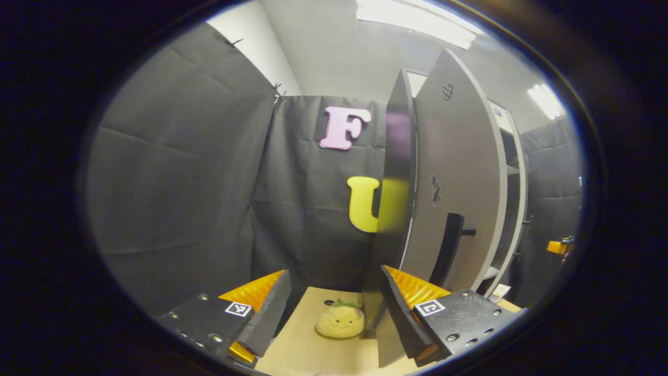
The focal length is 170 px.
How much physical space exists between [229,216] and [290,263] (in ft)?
1.492

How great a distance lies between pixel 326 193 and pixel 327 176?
109 millimetres

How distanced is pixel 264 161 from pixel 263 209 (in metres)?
0.320

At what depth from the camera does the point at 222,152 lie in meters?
0.610

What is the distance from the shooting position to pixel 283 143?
3.093 ft

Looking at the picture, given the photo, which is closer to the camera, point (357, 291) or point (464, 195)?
point (464, 195)

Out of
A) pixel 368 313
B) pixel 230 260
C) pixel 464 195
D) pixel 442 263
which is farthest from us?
pixel 230 260

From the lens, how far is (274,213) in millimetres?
865

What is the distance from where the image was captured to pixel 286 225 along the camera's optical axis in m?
0.861

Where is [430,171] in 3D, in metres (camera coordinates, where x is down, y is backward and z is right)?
(-0.043, -0.310, 0.203)

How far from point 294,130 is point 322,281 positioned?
1065 mm

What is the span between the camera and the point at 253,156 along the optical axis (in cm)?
85.4

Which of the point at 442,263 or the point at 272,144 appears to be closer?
the point at 442,263

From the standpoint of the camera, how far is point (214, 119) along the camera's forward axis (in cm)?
52.2

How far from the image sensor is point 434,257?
9.18 inches

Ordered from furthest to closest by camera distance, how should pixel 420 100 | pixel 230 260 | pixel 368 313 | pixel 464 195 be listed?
pixel 230 260, pixel 368 313, pixel 420 100, pixel 464 195

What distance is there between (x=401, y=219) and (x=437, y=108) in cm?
31.1

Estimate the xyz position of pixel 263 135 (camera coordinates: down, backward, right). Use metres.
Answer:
(-0.385, -0.930, -0.447)

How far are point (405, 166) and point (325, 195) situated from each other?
562 millimetres

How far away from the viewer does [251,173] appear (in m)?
0.850

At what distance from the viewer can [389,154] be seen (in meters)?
0.624

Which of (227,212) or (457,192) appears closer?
(457,192)

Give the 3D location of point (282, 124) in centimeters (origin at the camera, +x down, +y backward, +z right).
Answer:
(-48.2, -96.7, -33.6)
